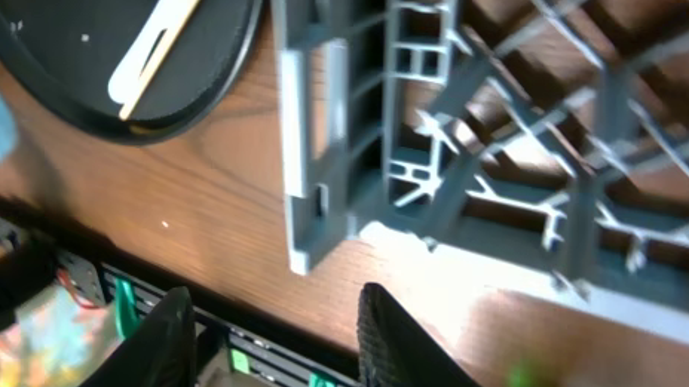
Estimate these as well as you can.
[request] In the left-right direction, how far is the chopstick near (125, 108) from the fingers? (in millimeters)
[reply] 128 millimeters left
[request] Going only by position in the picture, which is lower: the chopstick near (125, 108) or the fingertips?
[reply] the fingertips
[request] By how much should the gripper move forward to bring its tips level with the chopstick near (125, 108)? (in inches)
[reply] 12 inches
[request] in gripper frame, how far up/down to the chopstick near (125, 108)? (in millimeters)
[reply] 64 millimeters down
